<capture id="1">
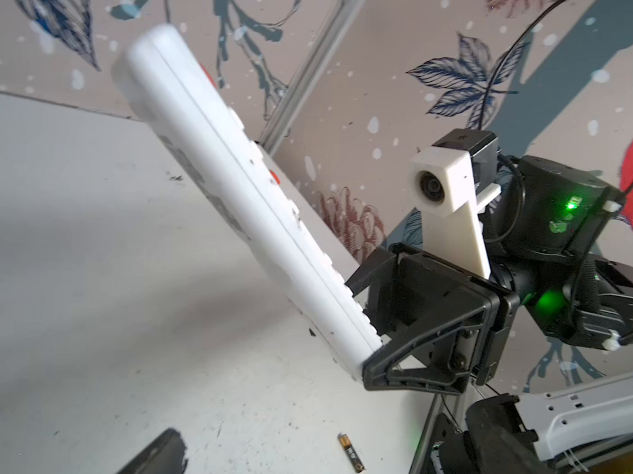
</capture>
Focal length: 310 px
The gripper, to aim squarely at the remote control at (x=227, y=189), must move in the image up.
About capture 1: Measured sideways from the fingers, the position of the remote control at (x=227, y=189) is 1 inch to the left.
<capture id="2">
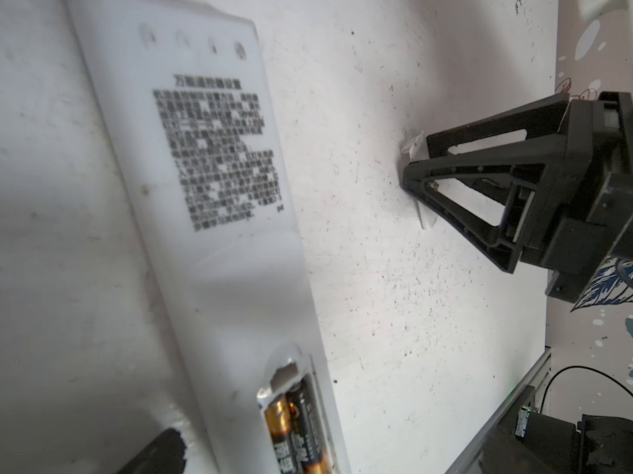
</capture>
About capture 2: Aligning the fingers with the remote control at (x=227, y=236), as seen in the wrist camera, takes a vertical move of 2 inches up.
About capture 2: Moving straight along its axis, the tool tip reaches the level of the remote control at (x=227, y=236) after 1 inch.
